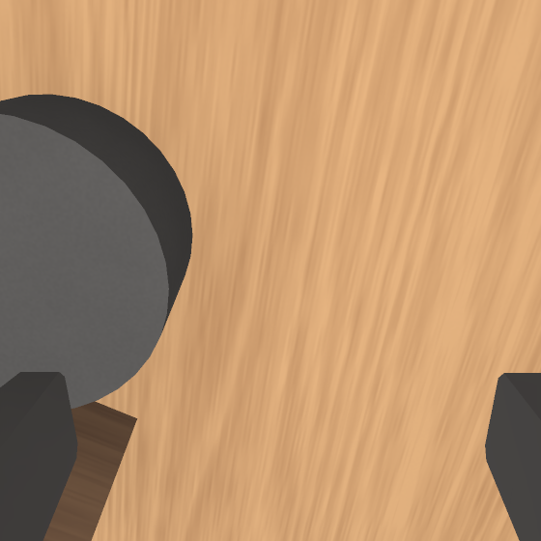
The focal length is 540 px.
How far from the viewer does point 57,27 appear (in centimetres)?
10.4

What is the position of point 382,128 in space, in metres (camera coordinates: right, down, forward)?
(0.023, -0.029, 0.110)

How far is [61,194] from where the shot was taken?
0.088m

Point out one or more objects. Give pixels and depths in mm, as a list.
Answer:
- cap (85, 243): 91 mm

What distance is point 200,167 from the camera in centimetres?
11.4

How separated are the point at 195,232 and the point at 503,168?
6.6 centimetres

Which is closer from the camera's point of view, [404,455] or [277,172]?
[277,172]

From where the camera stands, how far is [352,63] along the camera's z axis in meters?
0.105

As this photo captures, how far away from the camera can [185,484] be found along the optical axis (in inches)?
5.83

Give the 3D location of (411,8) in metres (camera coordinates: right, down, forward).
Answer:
(0.026, -0.049, 0.101)

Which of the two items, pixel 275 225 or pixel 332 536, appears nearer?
pixel 275 225

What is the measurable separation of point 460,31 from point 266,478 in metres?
0.116

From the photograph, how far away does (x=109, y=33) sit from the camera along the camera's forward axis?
10.4 cm

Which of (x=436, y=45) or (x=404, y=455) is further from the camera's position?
(x=404, y=455)

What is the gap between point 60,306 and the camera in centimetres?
9.6

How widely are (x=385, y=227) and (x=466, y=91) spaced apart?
31mm

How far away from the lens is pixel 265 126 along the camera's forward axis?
0.362ft

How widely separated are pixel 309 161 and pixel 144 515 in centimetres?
10.9
